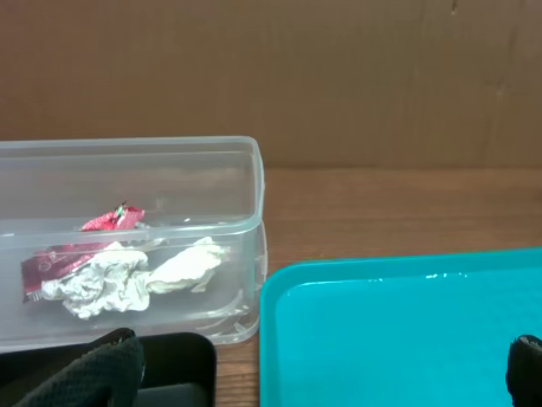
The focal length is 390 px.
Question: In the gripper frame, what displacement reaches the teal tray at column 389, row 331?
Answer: You'd move 5.3 centimetres right, 15.8 centimetres down and 17.6 centimetres forward.

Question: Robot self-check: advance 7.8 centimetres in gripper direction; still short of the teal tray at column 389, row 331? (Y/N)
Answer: Y

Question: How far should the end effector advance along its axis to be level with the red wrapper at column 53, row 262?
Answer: 15.4 centimetres ahead.

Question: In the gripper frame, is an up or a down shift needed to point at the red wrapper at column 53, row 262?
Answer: It's down in the gripper's frame.

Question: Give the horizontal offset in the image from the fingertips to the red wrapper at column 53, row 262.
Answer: 19.1 centimetres left, roughly.

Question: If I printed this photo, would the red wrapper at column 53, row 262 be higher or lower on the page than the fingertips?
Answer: In the photo, the red wrapper at column 53, row 262 appears higher than the fingertips.

